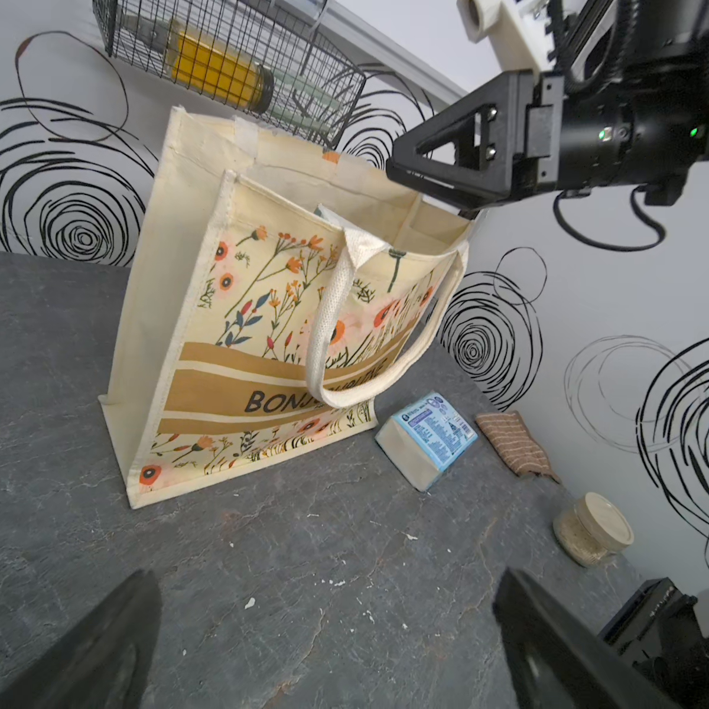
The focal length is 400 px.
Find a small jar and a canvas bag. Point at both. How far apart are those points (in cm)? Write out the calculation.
Small jar: pixel (592, 527), depth ≈ 57.2 cm
Canvas bag: pixel (230, 394), depth ≈ 34.6 cm
Offset across the image ≈ 50.6 cm
Depth offset = 57.2 - 34.6 = 22.6 cm
Straight-line distance = √(offset across the image² + depth offset²) = √(50.6² + 22.6²) = 55.4 cm
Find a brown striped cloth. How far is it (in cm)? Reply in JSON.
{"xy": [525, 456], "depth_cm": 71.3}
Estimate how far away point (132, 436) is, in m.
0.390
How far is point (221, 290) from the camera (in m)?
0.283
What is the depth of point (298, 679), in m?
0.340
